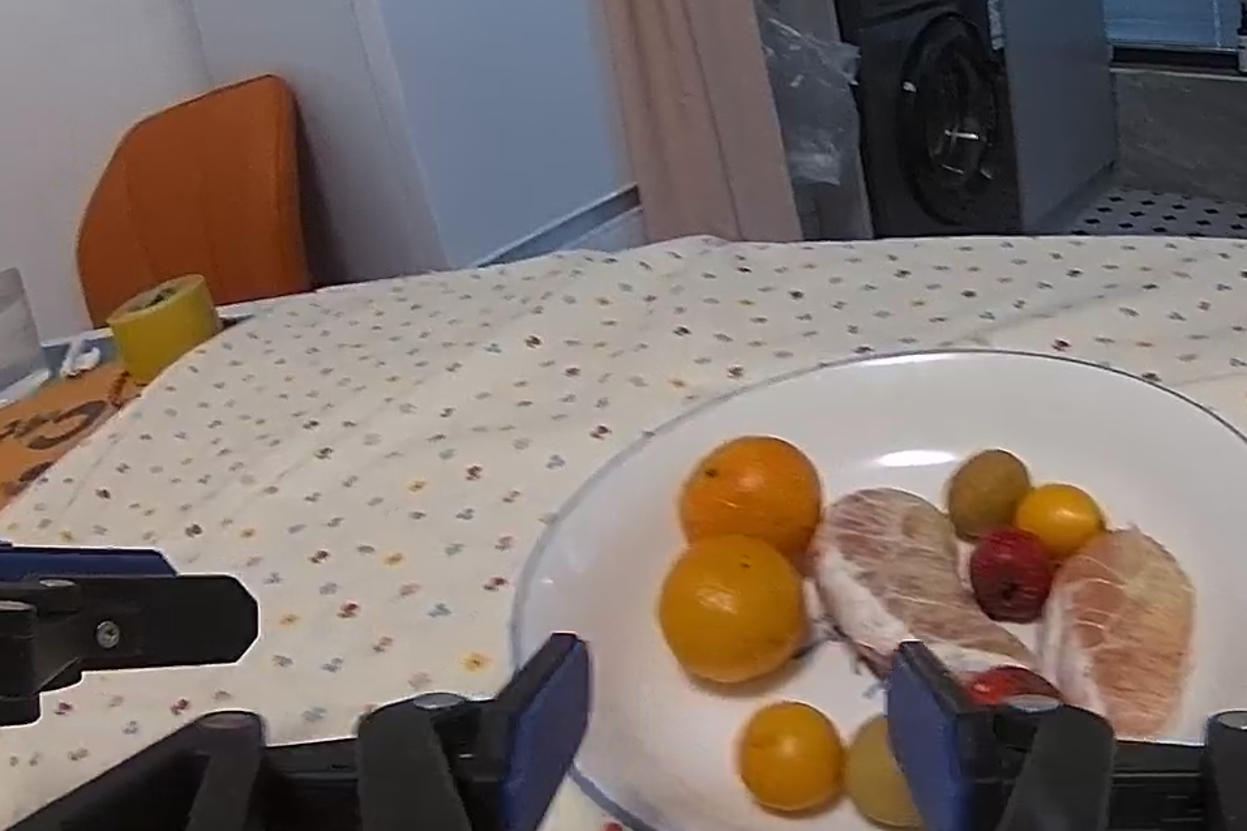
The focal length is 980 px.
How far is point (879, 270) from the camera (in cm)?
50.1
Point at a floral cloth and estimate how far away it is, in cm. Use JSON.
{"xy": [368, 450], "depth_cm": 42.5}
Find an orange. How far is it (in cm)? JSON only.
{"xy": [731, 609], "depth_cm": 24.3}
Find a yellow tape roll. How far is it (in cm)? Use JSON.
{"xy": [158, 326], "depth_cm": 58.1}
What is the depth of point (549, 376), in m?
0.461
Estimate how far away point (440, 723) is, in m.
0.095
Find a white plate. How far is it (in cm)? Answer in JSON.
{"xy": [1158, 462], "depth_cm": 26.7}
